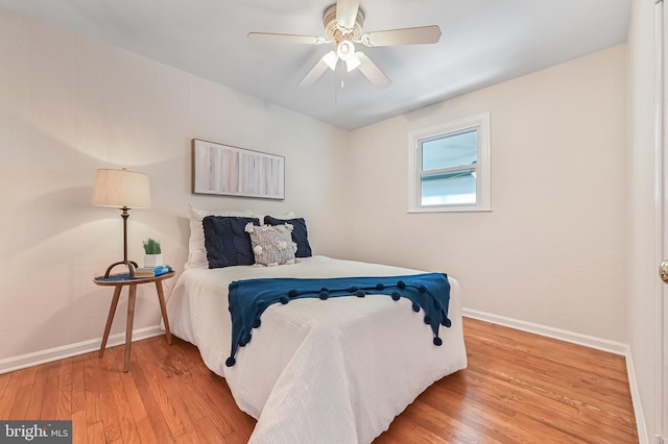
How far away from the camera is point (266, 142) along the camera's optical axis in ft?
10.5

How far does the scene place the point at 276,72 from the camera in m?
2.59

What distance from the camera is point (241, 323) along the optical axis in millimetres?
1475

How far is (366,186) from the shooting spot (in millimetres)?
3953

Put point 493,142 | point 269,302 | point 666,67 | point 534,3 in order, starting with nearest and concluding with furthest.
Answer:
point 666,67 → point 269,302 → point 534,3 → point 493,142

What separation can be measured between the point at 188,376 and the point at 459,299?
181 centimetres

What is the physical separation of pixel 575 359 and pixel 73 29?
436 cm

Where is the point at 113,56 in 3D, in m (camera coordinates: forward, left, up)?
(2.23, 1.76, 1.32)

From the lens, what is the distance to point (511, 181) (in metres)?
2.68

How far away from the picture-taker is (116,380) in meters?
1.71

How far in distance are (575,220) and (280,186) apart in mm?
2827

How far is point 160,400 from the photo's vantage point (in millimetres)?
1517

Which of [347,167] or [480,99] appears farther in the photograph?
[347,167]

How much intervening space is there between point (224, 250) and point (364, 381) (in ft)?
5.29

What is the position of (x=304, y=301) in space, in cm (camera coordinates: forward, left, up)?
(139, 15, -40)

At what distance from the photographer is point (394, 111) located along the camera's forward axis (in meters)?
3.46

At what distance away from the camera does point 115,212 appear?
2.24 metres

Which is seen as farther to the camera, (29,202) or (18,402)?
(29,202)

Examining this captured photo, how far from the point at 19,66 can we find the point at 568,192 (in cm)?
420

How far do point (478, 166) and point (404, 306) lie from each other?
6.99 ft

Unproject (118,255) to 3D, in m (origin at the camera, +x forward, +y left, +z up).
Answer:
(2.24, 1.73, -0.27)

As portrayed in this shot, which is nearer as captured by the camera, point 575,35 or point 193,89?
point 575,35

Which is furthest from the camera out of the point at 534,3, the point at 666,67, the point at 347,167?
the point at 347,167
